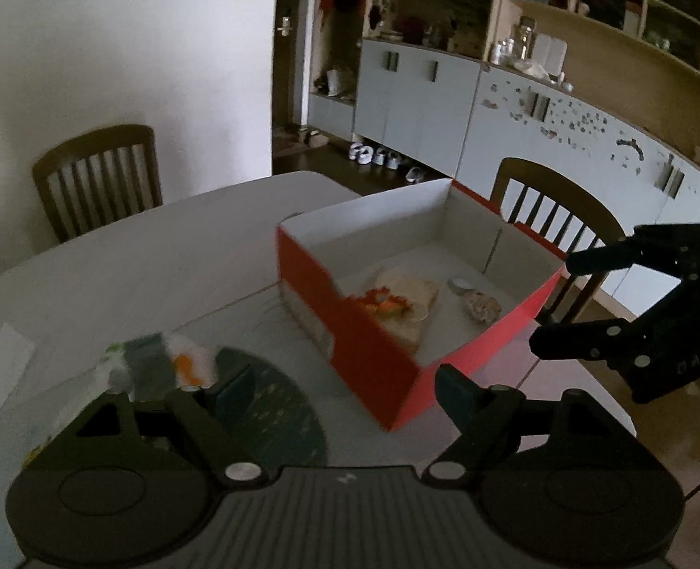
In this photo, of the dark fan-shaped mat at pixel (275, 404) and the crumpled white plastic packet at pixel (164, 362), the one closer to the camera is the crumpled white plastic packet.
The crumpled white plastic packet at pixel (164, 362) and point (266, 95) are 1.277 meters apart.
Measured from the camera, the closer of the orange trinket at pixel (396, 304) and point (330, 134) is the orange trinket at pixel (396, 304).
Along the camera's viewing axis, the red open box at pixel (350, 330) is 0.295 meters out.
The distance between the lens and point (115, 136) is 0.864 meters.
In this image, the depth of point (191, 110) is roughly 1.055 meters.
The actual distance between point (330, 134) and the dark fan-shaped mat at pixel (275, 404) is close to 2.942 meters.
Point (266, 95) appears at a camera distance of 1.220 meters.
